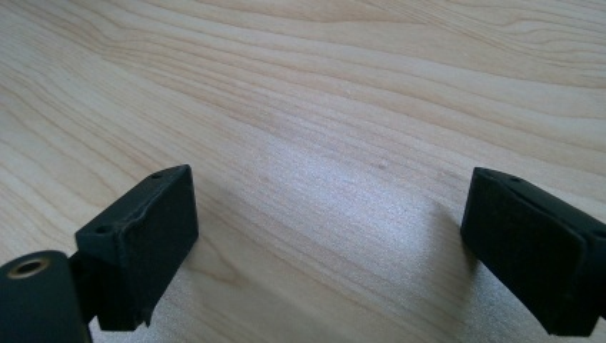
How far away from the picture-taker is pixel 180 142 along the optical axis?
0.377ft

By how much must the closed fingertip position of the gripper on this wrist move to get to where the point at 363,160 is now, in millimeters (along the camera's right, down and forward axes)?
(13, -12, -1)

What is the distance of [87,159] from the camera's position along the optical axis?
4.41 inches

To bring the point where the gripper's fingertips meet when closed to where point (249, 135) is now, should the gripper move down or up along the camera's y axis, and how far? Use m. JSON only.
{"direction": "up", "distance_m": 0.022}

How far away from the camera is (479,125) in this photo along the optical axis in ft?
0.386

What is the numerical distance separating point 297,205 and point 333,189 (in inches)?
0.53

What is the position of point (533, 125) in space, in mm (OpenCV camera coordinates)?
(89, -18, 117)

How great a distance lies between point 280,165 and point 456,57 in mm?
90

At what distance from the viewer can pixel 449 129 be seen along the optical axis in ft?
0.384

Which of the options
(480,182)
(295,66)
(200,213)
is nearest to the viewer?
(480,182)

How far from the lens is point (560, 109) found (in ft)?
0.396

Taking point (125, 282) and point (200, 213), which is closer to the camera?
point (125, 282)

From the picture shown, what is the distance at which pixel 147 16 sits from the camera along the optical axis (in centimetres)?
14.4

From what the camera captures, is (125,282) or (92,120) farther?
(92,120)

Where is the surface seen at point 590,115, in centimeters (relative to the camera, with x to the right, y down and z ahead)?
(11.2, -2.2, 11.9)

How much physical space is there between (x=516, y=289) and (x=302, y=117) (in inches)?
3.31

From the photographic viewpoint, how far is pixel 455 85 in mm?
126

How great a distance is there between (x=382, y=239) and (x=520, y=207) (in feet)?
0.132

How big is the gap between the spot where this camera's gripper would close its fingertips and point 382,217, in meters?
0.021

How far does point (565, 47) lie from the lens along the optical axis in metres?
0.134

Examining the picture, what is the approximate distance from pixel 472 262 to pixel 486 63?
0.086 m

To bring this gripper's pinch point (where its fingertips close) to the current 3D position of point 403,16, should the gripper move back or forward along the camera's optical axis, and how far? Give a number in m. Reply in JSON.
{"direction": "forward", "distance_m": 0.031}

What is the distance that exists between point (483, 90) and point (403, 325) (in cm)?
9.6

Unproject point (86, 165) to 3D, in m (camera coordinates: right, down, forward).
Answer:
(-0.078, -0.003, 0.111)

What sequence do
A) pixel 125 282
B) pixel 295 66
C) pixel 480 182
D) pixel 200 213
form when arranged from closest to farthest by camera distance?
pixel 125 282
pixel 480 182
pixel 200 213
pixel 295 66

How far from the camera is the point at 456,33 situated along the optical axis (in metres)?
0.139
